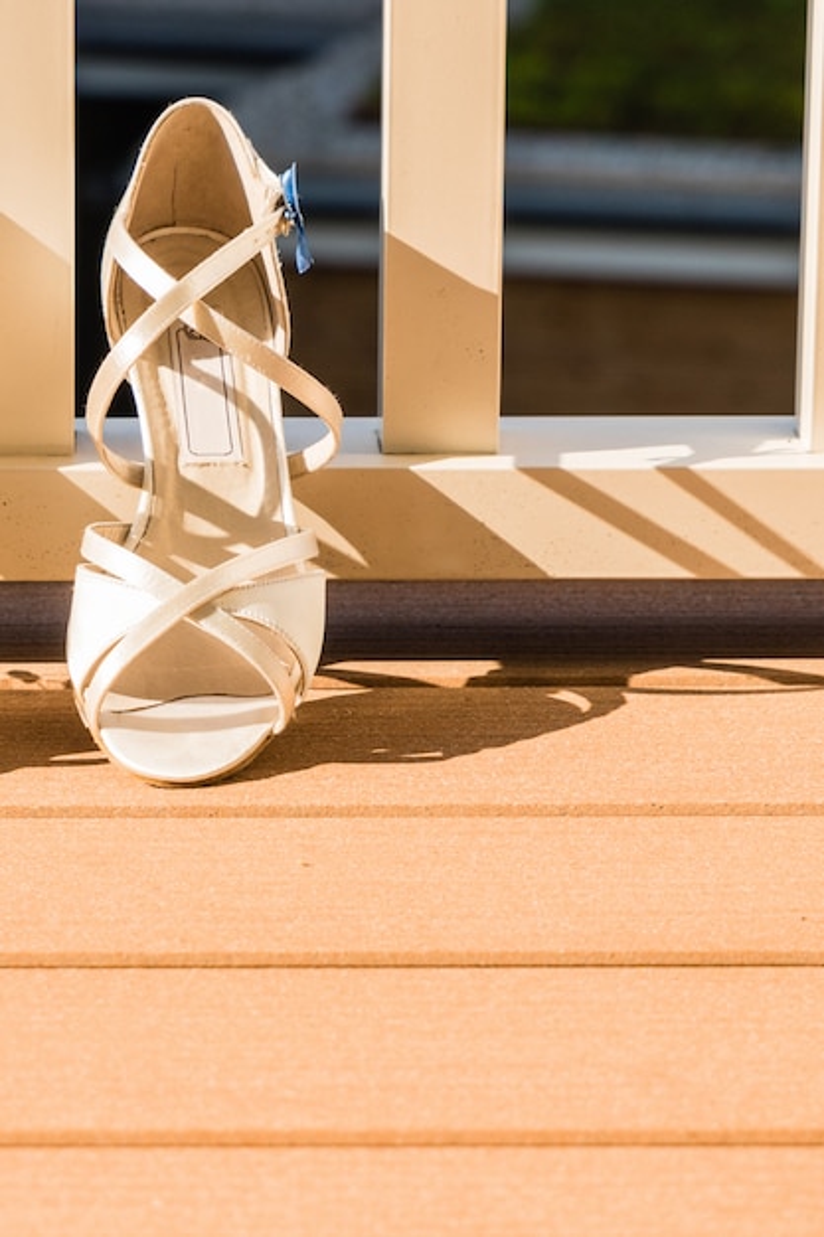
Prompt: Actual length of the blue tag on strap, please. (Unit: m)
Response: 0.035

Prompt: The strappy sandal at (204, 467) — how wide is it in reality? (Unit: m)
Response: 0.070

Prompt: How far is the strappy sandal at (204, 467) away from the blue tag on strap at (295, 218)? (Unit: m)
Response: 0.096

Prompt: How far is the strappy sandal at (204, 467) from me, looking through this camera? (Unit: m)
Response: 1.017

